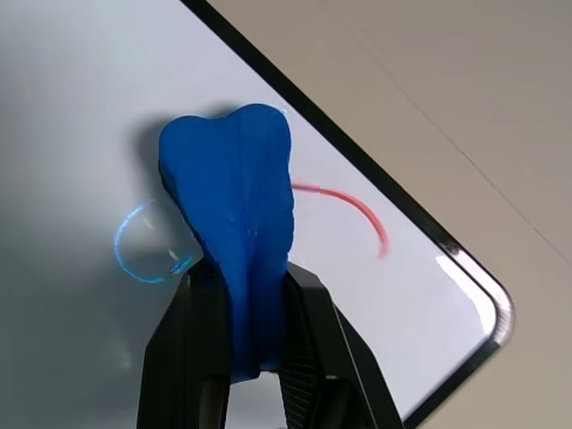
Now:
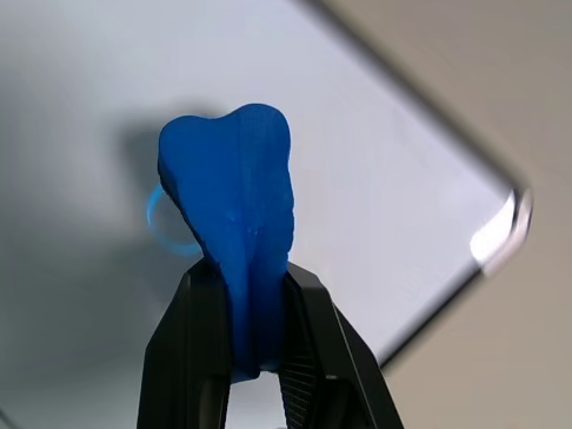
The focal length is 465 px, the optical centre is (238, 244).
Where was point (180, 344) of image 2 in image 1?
on the gripper
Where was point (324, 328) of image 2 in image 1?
on the gripper
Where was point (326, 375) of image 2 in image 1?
on the gripper
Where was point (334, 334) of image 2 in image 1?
on the gripper
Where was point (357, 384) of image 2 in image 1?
on the gripper
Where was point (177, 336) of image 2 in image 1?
on the gripper
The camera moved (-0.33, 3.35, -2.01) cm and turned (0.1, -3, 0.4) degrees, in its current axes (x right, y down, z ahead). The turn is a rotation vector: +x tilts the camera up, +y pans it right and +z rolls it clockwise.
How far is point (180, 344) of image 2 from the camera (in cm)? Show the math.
In image 1: it moves with the camera, so can't triangulate
Depth ≈ 8.7 cm
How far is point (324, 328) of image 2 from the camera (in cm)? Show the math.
In image 1: it moves with the camera, so can't triangulate
Depth ≈ 9.8 cm
